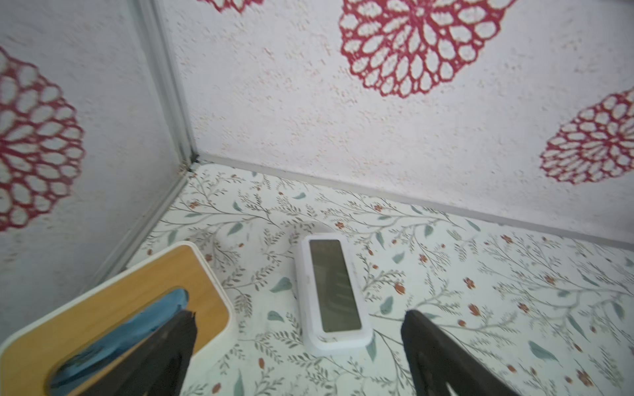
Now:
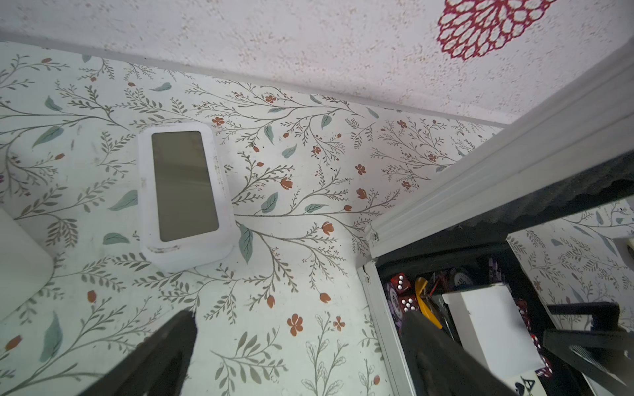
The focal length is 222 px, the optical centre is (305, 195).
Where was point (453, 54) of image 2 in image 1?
[559, 179]
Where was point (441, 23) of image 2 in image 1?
[543, 156]
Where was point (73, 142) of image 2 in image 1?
[248, 235]
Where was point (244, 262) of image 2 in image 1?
[370, 360]
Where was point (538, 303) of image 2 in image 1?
out of view
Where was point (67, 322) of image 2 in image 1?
[247, 381]
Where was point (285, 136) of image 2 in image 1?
[394, 242]
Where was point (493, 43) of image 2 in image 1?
[608, 172]
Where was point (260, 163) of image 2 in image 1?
[375, 266]
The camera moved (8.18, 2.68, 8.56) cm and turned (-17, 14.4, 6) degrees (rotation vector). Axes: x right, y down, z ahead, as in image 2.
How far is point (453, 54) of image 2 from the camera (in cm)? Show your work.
Same point in image 1: (559, 179)
Lens distortion: small, but non-square pixels can throw off triangulation
Depth by eye ≈ 38.2 cm
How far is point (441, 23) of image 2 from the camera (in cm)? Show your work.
Same point in image 1: (543, 156)
Lens distortion: small, but non-square pixels can throw off triangulation
Depth by eye ≈ 34.2 cm
